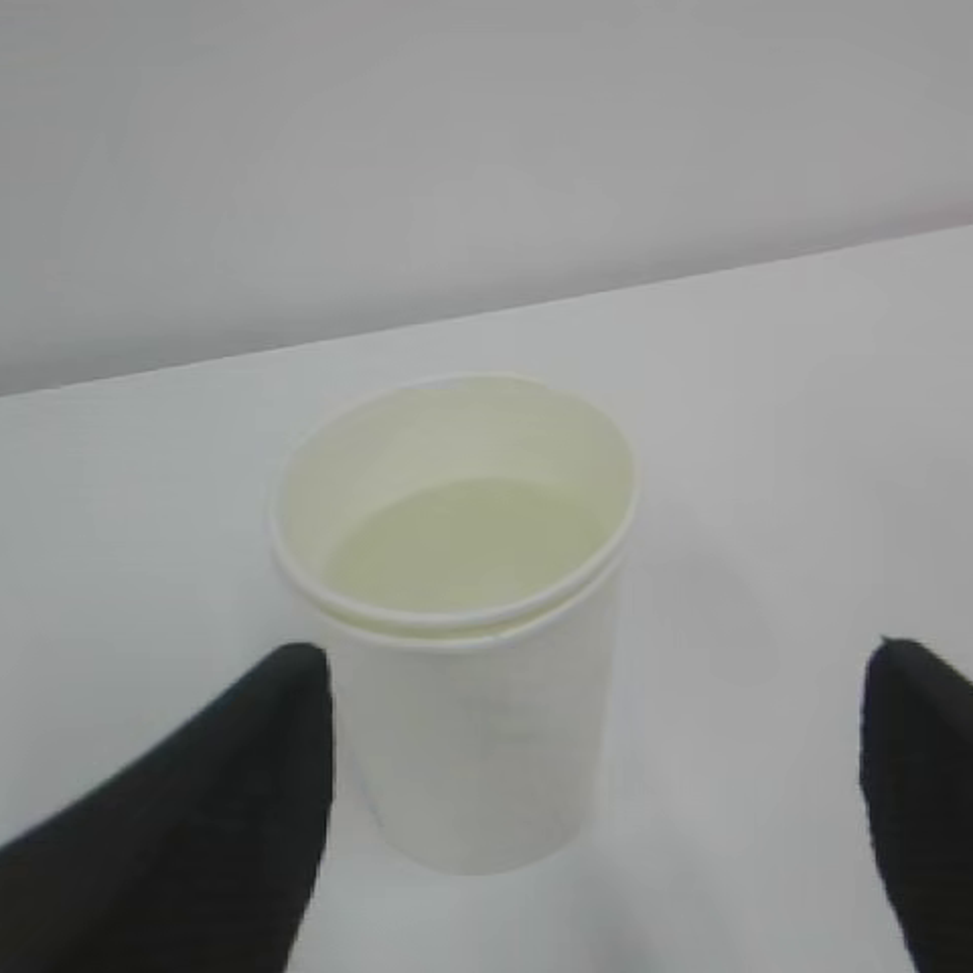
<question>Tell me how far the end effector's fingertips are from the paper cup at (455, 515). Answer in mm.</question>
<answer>107 millimetres</answer>
